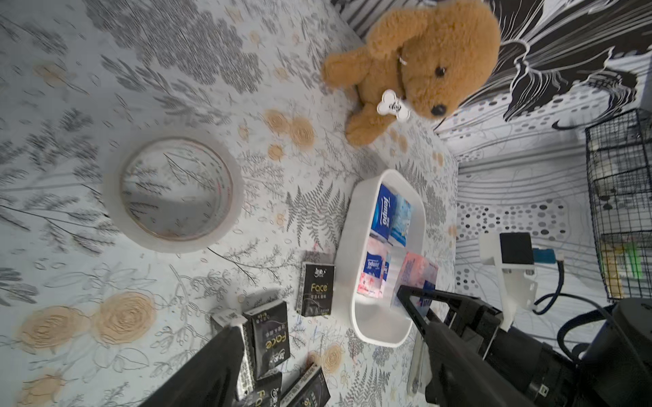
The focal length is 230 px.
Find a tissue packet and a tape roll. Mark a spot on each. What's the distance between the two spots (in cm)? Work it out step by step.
Tissue packet: at (385, 202), depth ≈ 35.7 cm
Tape roll: at (173, 187), depth ≈ 21.9 cm
Gap across the image ≈ 23.7 cm
Depth gap = 35.7 − 21.9 = 13.8 cm
Straight-line distance = √(gap across the image² + depth gap²) = √(23.7² + 13.8²) = 27.4 cm
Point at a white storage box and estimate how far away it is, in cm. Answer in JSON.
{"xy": [381, 327], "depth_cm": 38.8}
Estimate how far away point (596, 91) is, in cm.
48.0
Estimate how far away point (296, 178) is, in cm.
32.0
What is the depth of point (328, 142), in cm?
36.6
